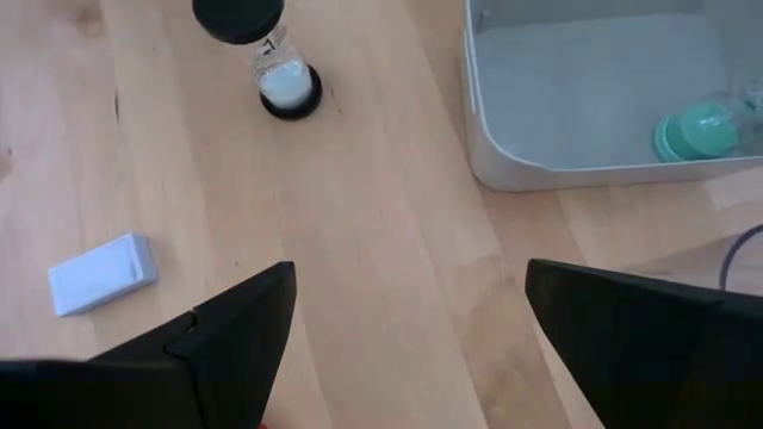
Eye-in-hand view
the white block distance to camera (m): 0.257
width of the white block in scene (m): 0.036
